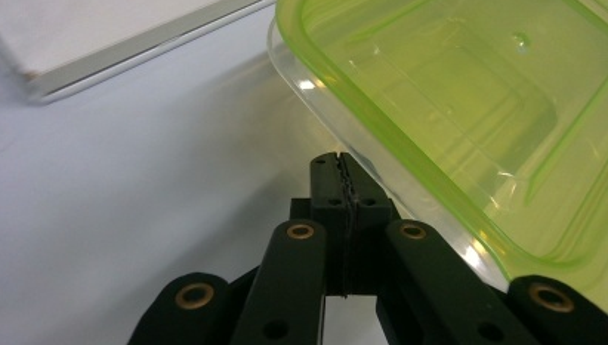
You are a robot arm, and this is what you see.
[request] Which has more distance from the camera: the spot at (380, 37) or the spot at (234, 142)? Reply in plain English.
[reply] Of the two, the spot at (234, 142) and the spot at (380, 37), the farther is the spot at (380, 37).
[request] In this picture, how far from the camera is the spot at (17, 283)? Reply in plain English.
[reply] The distance between the camera and the spot at (17, 283) comes out to 10.1 cm.
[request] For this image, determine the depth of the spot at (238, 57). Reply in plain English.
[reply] The spot at (238, 57) lies at roughly 14.7 cm from the camera.
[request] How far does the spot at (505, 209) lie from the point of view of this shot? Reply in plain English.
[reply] The spot at (505, 209) is at a depth of 12.8 cm.
